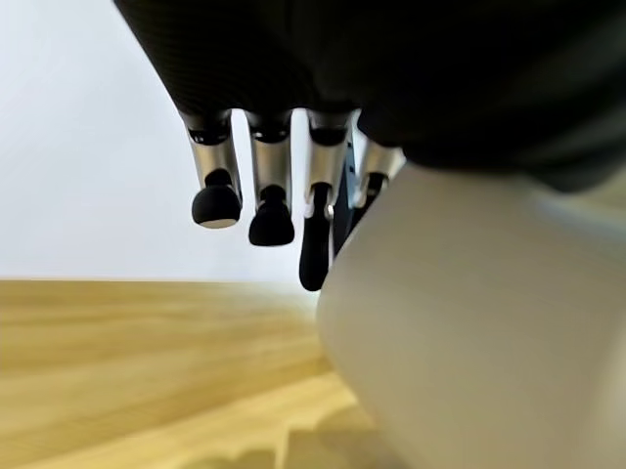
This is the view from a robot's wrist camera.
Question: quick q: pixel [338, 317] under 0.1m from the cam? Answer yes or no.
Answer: yes

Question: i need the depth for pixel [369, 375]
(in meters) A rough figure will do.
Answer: 0.07

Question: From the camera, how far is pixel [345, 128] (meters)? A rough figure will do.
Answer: 0.10

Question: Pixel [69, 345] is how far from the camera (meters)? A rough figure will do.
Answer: 0.14

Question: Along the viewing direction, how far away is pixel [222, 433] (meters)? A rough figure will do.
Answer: 0.15

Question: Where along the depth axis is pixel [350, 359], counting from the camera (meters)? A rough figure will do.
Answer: 0.07

